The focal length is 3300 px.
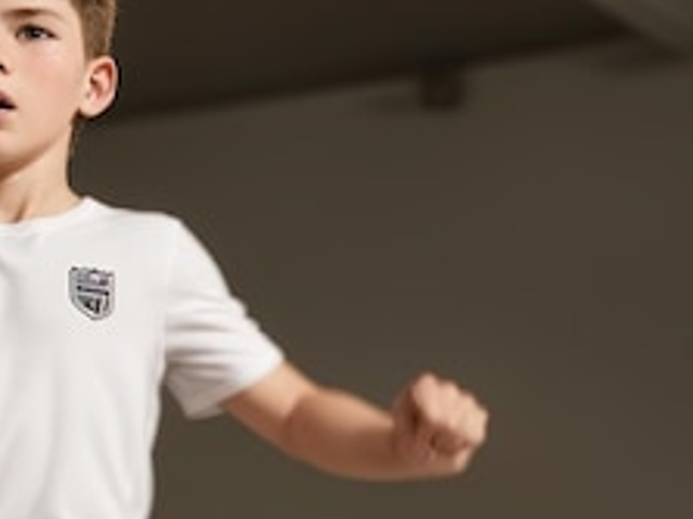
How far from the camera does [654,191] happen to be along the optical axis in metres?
15.2

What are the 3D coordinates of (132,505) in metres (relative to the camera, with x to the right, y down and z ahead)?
(-0.21, 0.24, 3.23)

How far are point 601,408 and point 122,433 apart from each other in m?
12.0

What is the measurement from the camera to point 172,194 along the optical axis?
16.8 metres

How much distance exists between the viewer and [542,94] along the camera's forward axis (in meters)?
15.7

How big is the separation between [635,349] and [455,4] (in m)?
1.79

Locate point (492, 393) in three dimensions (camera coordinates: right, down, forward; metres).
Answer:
(0.68, 0.62, 15.44)

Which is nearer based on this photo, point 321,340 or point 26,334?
point 26,334

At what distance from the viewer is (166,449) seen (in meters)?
16.5

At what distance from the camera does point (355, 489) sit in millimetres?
15766

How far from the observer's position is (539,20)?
50.7ft

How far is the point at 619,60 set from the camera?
50.9 feet

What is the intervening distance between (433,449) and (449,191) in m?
12.8

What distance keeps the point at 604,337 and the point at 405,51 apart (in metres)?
1.80

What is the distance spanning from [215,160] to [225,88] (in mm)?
368

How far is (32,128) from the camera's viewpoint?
10.7ft

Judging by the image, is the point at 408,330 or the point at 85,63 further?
the point at 408,330

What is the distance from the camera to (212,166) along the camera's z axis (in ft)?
54.8

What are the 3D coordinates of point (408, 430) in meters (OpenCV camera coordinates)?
(0.06, 0.16, 3.12)

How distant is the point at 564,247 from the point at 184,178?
236cm

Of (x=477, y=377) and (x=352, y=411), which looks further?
(x=477, y=377)
